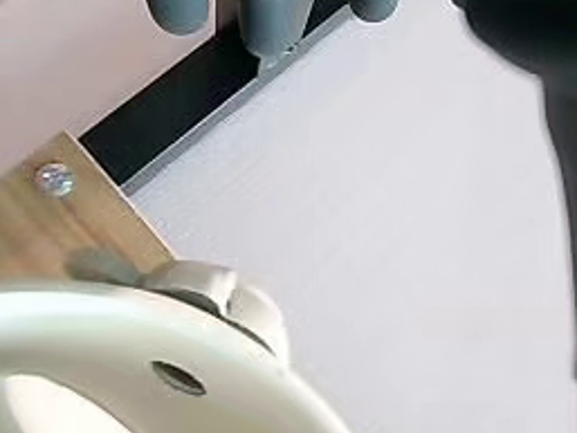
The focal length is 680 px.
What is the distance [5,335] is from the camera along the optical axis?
0.290ft

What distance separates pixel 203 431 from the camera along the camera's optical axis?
9.8 cm

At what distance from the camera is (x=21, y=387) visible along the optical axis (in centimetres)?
10.5

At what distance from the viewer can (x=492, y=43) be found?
64 millimetres

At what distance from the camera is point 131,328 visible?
0.08m

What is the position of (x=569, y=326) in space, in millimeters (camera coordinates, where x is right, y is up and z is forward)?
(98, -37, 241)

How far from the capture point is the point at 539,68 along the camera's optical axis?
6.0 cm

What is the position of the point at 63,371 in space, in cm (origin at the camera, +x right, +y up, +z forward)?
(-3.0, -2.0, 9.4)

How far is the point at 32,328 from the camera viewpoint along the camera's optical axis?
8.7cm

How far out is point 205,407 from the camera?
0.307ft

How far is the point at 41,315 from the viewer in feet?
0.28
